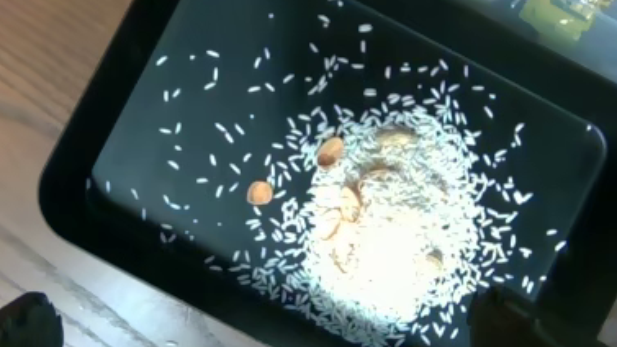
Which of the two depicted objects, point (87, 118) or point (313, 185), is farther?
point (313, 185)

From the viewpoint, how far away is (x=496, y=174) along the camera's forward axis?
30.2 centimetres

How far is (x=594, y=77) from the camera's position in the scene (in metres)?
0.267

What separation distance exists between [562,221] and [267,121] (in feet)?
0.560

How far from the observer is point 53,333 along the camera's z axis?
9.5 cm

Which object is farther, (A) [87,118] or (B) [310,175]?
(B) [310,175]

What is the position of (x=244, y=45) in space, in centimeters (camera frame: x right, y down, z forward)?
(-3.5, -7.0, 28.4)

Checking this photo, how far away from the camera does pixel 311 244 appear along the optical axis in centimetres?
29.2

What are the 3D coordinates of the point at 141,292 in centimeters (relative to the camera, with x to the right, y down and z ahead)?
(-9.2, 6.5, 28.9)

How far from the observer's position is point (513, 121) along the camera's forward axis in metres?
0.301

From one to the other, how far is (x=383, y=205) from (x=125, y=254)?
138mm

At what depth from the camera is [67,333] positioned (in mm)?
286

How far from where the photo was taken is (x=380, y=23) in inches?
11.42

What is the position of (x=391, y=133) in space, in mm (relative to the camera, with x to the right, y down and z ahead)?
(44, -22, 293)

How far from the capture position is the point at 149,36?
0.891ft

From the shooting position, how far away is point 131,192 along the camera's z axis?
282 mm

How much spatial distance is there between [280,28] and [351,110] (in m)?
0.059

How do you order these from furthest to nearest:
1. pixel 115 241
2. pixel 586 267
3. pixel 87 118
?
pixel 586 267, pixel 115 241, pixel 87 118

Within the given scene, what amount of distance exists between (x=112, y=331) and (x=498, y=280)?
0.213m

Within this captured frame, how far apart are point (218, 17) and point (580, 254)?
233mm

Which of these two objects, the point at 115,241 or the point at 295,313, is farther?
the point at 295,313

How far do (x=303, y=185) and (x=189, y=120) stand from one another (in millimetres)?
71

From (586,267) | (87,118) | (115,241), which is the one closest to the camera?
(87,118)
